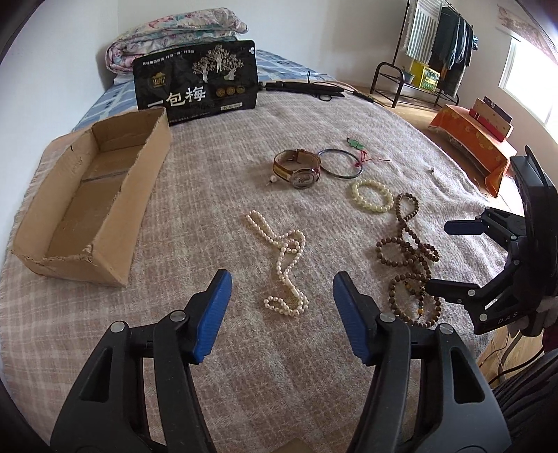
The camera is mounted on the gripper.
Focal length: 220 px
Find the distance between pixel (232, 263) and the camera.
Approx. 19.0cm.
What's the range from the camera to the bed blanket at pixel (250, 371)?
Approx. 13.4cm.
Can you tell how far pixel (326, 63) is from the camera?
Approx. 155.5cm.
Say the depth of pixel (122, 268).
Approx. 15.2cm.
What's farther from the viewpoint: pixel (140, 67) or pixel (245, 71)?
Pixel (245, 71).
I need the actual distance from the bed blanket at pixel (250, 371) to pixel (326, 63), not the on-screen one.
Approx. 214.6cm.
